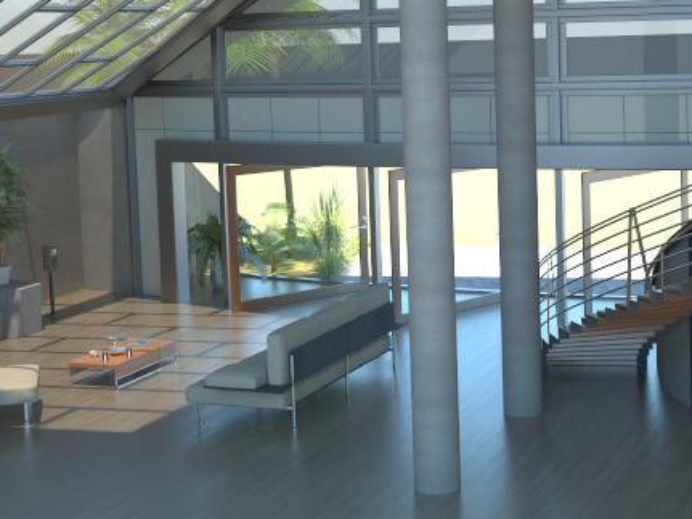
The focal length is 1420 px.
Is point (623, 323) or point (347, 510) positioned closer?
point (347, 510)

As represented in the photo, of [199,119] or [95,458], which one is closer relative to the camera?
[95,458]

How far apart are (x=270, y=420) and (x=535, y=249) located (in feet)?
9.99

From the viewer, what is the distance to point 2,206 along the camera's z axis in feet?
60.7

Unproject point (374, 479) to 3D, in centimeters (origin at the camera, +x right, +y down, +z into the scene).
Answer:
(25, 182, 1203)

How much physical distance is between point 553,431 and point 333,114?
6.79m

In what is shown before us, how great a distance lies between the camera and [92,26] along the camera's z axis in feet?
54.5

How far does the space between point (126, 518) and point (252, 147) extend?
8356 millimetres

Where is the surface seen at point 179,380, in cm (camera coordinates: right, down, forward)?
(-179, 129, 1579)

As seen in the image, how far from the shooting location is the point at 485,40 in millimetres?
17396

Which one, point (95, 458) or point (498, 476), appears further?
point (95, 458)

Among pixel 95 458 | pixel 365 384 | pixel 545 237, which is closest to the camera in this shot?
pixel 95 458

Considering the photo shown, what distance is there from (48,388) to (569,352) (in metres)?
5.57

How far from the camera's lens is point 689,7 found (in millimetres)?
16239

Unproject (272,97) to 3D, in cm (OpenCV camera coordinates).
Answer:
(-98, -217, 1906)

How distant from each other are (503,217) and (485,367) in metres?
2.75

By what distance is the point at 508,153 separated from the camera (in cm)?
1328

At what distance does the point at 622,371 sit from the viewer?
49.8 feet

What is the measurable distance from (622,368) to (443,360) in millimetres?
4501

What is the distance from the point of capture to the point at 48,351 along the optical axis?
690 inches

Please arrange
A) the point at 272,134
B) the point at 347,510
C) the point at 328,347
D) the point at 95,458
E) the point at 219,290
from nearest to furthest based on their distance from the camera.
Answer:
the point at 347,510 < the point at 95,458 < the point at 328,347 < the point at 272,134 < the point at 219,290

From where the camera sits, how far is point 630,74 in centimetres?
1667

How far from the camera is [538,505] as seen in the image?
11.2m
